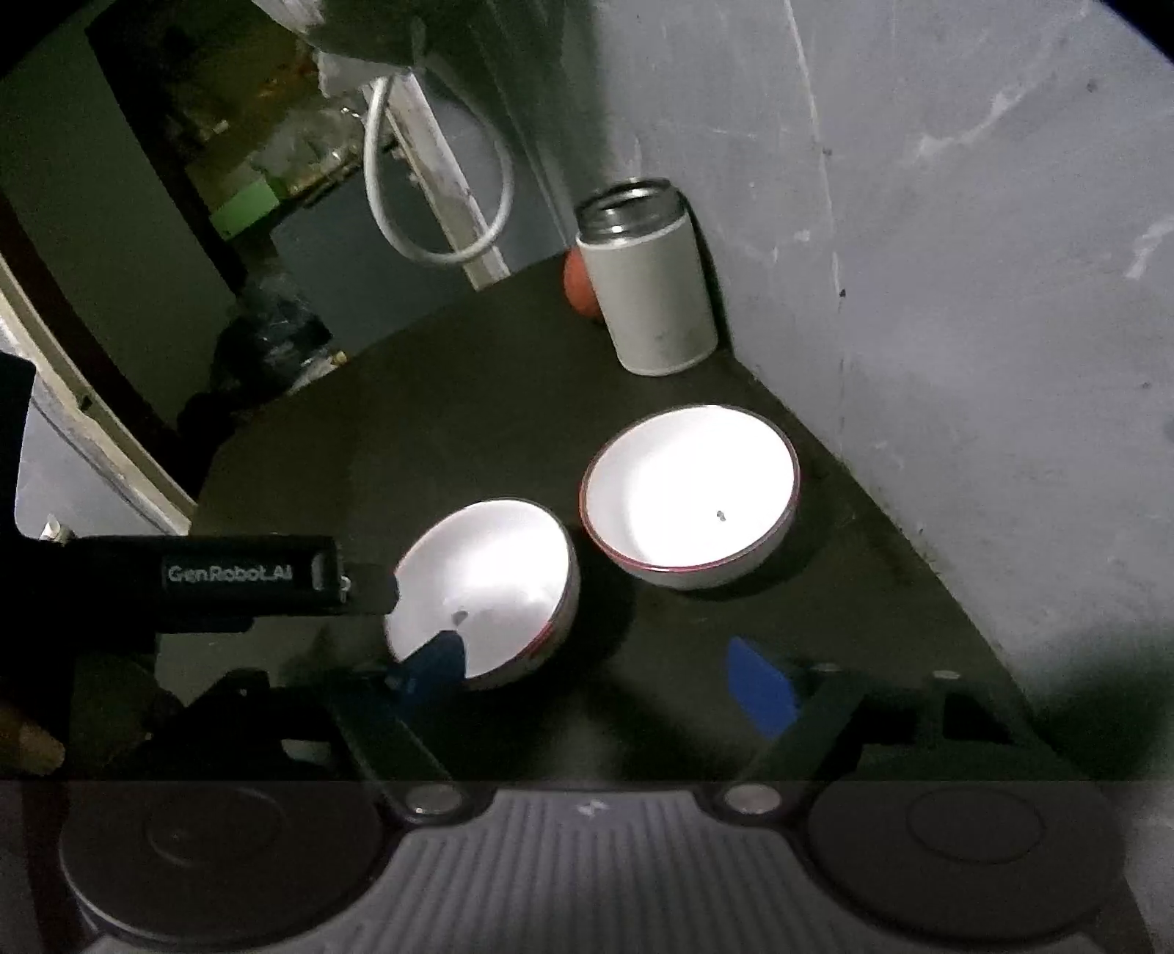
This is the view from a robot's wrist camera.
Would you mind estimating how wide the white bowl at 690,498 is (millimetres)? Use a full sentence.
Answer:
A grasp on the white bowl at 690,498 requires a jaw opening of about 85 millimetres.
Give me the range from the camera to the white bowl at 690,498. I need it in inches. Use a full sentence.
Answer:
The camera sees the white bowl at 690,498 at a depth of 9.1 inches.
